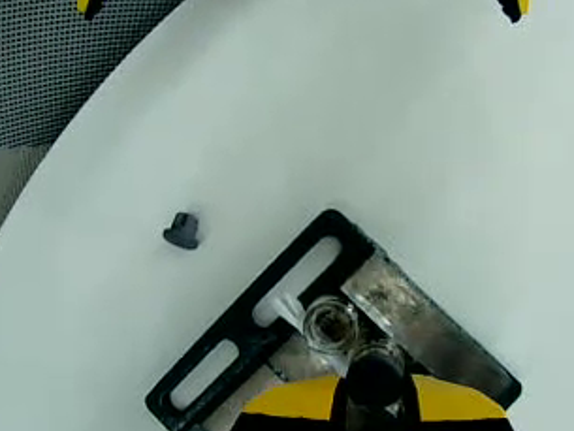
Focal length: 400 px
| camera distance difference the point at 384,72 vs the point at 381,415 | 2.2 inches. |
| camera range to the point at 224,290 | 7.9 inches. |
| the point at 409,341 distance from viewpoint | 5.5 inches. |
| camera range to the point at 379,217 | 7.4 inches. |
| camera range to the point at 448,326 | 5.5 inches. |
